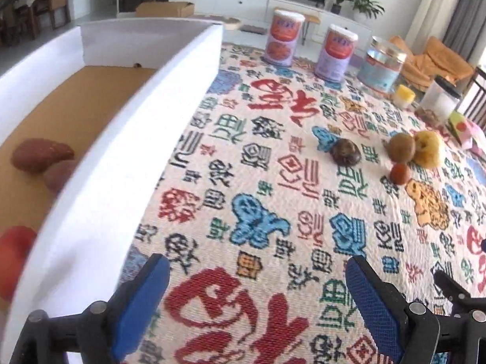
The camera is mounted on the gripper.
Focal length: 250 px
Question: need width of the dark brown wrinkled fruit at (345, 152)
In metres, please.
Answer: 0.039 metres.

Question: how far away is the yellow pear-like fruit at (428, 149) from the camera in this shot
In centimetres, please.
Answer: 31.1 centimetres.

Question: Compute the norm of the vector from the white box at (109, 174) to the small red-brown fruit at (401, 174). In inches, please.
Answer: 13.0 inches.

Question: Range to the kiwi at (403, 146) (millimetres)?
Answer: 317 millimetres.

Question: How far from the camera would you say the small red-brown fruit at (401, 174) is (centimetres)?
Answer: 29.1 centimetres.

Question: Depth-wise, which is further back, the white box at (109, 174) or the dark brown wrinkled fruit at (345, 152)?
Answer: The dark brown wrinkled fruit.

